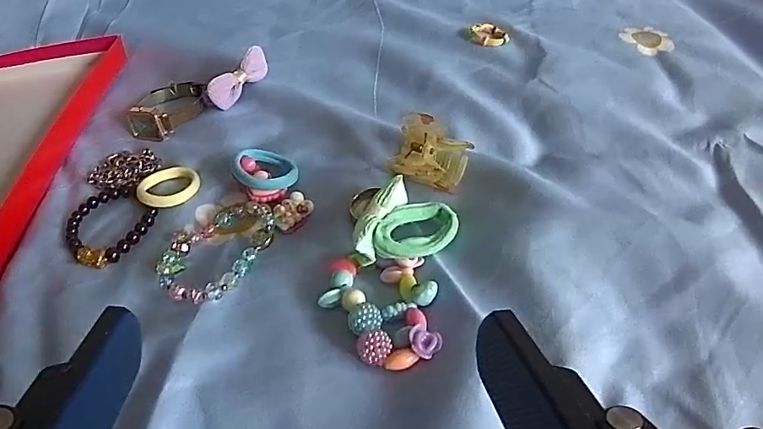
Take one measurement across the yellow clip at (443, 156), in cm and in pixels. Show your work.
Real span ≈ 3.6 cm
Edge pixels: (401, 140), (467, 165)
Span in the image = √((467 − 401)² + (165 − 140)²) = 71 px
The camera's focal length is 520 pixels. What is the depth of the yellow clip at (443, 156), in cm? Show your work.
Depth = focal length × real span ÷ span in the image = 520 × 3.6 ÷ 71 = 26.4 cm
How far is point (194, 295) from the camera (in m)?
0.225
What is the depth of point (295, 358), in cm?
19.3
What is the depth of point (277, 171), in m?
0.290
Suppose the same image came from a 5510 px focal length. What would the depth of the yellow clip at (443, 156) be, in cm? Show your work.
Depth = focal length × real span ÷ span in the image = 5510 × 3.6 ÷ 71 = 279.4 cm
